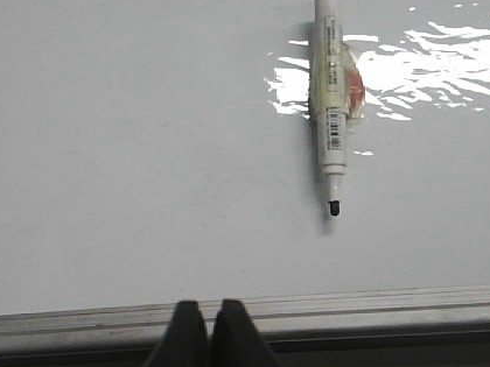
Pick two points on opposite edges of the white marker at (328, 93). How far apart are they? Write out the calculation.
Physical span: about 2.0 cm
Opposite edges: (310, 95), (346, 92)
Span in the image = sqrt((346 - 310)^2 + (95 - 92)^2) = 36 px
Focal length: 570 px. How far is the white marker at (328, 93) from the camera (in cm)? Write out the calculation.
Depth = focal length * physical span / span in the image = 570 * 2.0 / 36 = 31.7 cm
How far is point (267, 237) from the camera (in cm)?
31.1
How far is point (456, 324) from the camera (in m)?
0.288
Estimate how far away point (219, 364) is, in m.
0.094
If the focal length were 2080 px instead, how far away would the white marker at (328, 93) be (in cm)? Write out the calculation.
Depth = focal length * physical span / span in the image = 2080 * 2.0 / 36 = 115.6 cm
